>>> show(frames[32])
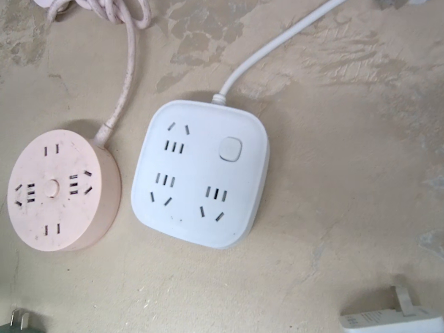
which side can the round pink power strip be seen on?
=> left
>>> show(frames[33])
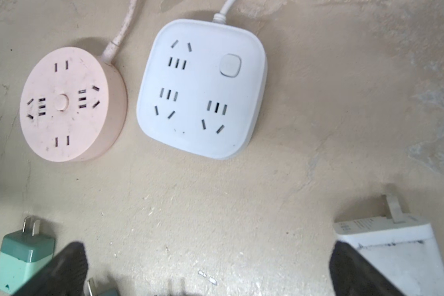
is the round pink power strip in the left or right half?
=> left
